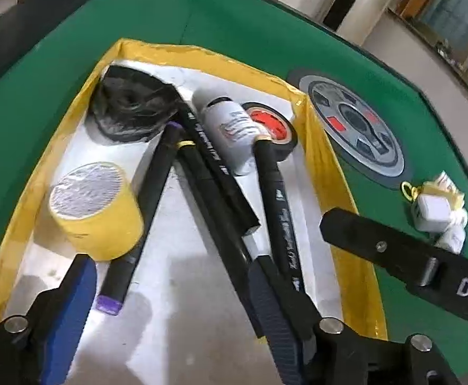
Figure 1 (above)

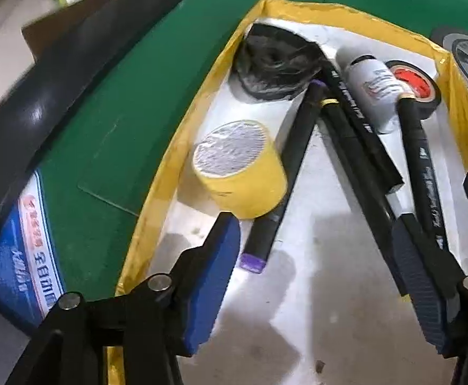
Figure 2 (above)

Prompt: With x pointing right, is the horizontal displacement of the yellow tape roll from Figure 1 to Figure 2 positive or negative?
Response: positive

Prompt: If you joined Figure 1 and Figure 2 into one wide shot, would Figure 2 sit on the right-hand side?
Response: no

